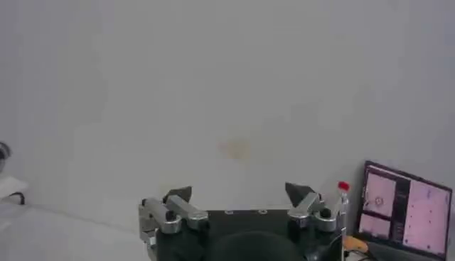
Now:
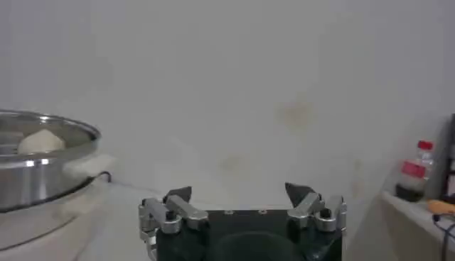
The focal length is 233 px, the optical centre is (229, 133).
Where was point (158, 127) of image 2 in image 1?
[92, 147]
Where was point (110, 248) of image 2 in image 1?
out of view
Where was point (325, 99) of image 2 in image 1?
[263, 137]
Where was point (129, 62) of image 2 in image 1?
[67, 75]
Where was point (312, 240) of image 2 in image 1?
on the gripper
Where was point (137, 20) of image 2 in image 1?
[83, 35]
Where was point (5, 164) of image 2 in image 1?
out of view
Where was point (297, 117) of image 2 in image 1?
[236, 151]
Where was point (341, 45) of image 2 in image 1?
[280, 89]
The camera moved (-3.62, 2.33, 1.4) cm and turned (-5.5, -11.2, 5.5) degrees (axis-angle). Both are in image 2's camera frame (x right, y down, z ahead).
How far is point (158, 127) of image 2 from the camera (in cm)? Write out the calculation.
Same point in image 1: (92, 147)
Lens distortion: small
Without the rotation = (92, 147) rotated by (5.5, 11.2, -5.5) degrees = (149, 134)
Shift in x = 149 - 158 = -9 px, too small to triangulate
Depth by eye: about 68.2 cm
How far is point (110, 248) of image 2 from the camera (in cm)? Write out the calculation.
Same point in image 1: out of view, so can't triangulate
Depth by eye: about 45.4 cm
